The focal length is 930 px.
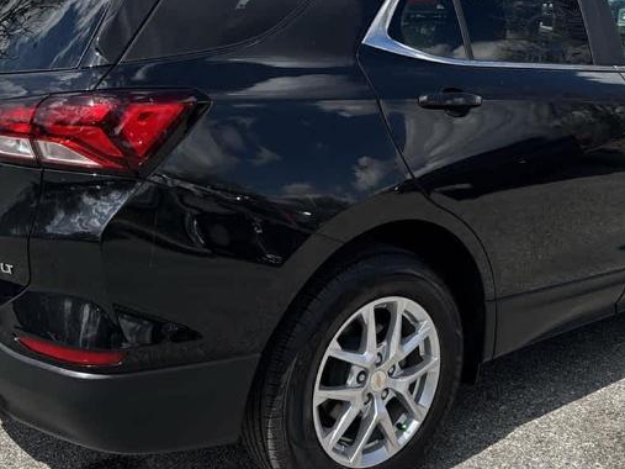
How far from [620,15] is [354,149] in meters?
1.61

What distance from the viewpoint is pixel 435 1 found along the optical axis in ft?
9.71

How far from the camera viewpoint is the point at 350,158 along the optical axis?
8.52ft

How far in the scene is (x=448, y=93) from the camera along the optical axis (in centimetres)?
287

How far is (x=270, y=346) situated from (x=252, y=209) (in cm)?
42

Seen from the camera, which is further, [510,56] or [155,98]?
[510,56]

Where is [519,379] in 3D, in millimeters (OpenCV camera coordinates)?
(857, 596, 3881)

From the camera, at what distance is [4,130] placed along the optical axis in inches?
93.7

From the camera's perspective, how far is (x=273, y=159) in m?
2.46

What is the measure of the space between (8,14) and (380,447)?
1.72 meters

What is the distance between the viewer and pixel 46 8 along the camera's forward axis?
8.49ft

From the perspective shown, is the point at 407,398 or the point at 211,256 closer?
the point at 211,256

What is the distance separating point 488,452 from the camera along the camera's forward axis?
3.28m

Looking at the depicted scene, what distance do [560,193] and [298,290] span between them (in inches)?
45.2

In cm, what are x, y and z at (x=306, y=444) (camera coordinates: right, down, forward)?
(-2, 60, 272)

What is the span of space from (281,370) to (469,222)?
2.58 feet

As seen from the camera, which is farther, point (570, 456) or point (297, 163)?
point (570, 456)

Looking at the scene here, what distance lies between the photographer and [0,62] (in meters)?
2.56

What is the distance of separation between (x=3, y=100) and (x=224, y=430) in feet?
3.47

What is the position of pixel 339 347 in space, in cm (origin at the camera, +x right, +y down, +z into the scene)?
(8, 33, 277)

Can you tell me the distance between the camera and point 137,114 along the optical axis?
2307 mm
